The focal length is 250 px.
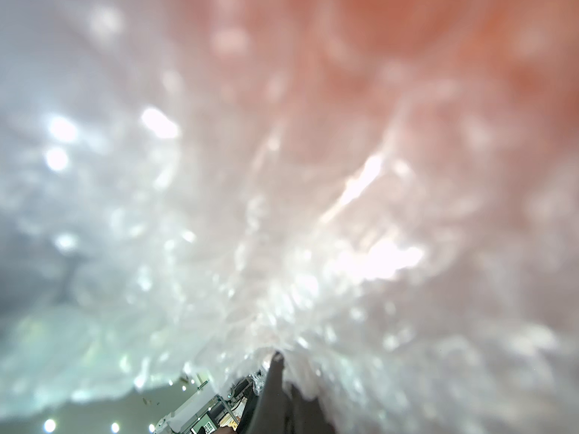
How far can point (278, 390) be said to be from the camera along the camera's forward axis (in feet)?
0.234

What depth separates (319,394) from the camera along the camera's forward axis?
73 millimetres

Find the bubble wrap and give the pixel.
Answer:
(322, 267)

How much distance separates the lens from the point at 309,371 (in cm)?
7.9

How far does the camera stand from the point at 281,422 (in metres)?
0.062

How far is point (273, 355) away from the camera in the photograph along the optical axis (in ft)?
0.307
